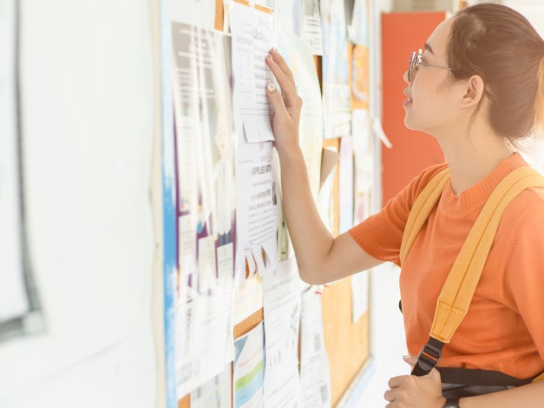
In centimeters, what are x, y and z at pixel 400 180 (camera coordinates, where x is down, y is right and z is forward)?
(-11, 59, 326)

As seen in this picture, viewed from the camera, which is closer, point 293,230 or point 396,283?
point 293,230

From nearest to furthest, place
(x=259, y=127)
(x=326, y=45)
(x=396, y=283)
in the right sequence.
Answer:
1. (x=259, y=127)
2. (x=326, y=45)
3. (x=396, y=283)

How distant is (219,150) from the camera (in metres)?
1.29

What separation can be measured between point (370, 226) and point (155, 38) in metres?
0.83

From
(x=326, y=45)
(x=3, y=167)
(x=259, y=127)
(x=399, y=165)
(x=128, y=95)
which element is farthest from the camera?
(x=399, y=165)

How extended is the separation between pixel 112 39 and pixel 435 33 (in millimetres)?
813

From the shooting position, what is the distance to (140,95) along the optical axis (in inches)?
39.2

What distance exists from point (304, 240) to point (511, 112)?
1.80ft

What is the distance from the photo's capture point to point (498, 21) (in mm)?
1407

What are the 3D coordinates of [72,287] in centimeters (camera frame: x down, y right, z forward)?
(10, -23, 85)

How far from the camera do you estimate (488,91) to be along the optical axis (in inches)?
56.2

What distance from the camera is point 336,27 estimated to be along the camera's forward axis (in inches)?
84.0

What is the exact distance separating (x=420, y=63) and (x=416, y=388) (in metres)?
0.67

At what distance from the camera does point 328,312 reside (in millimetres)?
2208

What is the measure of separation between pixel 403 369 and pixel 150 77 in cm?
251

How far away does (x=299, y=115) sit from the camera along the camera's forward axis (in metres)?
1.59

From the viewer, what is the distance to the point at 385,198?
11.1ft

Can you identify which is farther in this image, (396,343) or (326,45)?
(396,343)

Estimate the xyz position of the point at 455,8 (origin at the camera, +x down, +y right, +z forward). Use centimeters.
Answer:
(-98, 92, 353)

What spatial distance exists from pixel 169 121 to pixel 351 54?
144 cm

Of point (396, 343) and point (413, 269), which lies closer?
point (413, 269)

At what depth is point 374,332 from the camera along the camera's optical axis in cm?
300
